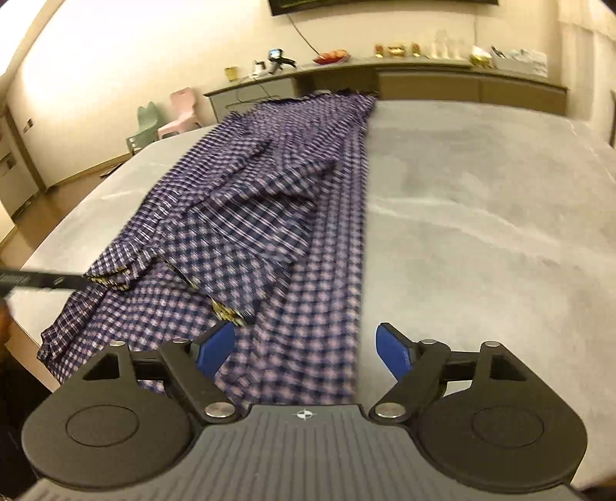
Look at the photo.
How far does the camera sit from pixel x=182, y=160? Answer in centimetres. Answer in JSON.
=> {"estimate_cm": 48.1}
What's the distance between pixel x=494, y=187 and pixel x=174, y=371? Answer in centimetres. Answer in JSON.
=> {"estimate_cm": 34.6}
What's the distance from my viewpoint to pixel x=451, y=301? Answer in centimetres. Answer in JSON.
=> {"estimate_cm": 19.1}
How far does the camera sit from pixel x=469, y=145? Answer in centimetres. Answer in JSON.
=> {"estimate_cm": 35.6}
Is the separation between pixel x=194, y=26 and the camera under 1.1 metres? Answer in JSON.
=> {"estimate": false}
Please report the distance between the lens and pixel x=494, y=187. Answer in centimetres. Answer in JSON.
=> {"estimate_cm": 27.2}
